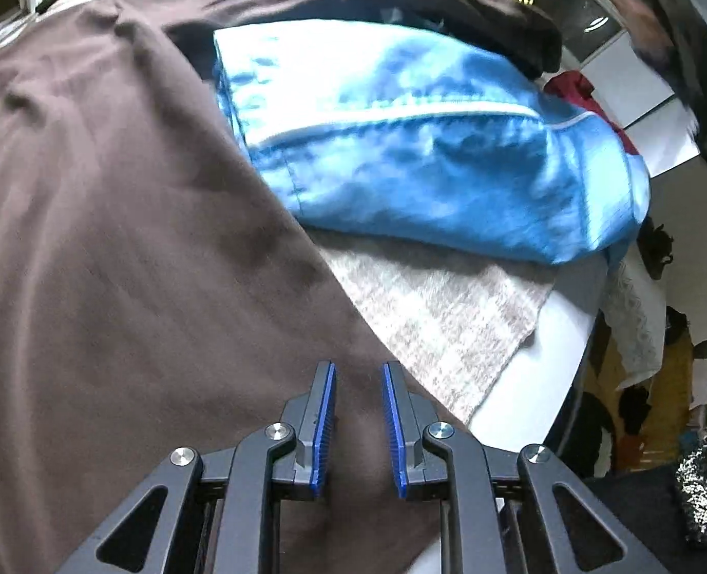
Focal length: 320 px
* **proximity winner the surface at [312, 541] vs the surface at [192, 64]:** The surface at [312, 541]
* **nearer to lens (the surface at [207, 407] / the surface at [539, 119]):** The surface at [207, 407]
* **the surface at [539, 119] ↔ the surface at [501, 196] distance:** 9 cm
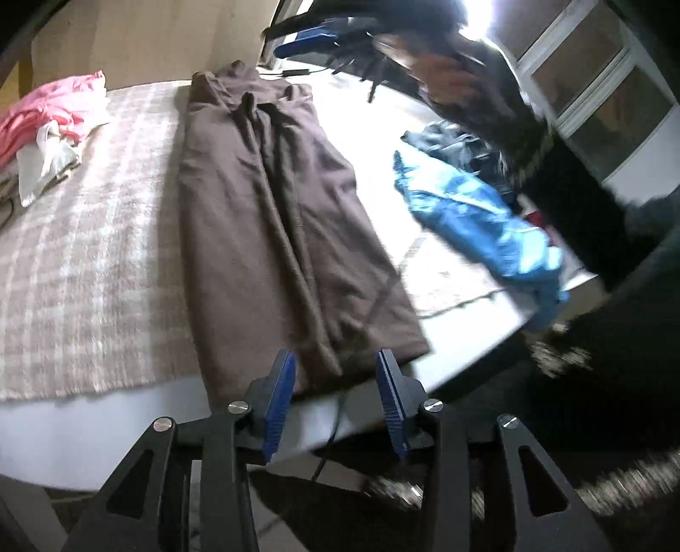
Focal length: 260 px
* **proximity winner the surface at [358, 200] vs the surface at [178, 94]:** The surface at [358, 200]
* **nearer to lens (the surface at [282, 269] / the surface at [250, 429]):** The surface at [250, 429]
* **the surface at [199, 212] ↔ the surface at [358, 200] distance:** 16 cm
